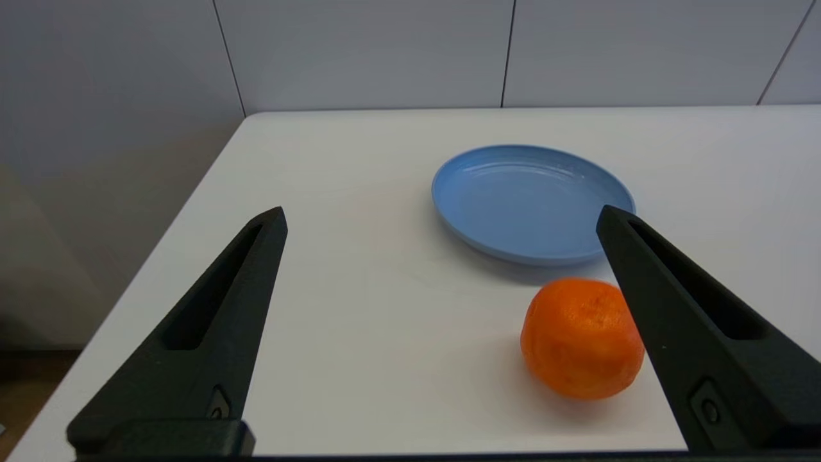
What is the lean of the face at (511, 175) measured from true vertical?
~81 deg
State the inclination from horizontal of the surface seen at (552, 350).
~67 deg
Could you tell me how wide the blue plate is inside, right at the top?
~18.6 centimeters
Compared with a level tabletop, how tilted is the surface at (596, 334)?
~28 deg
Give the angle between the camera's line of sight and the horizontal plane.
~40 deg
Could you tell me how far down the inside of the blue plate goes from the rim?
~2.3 centimeters
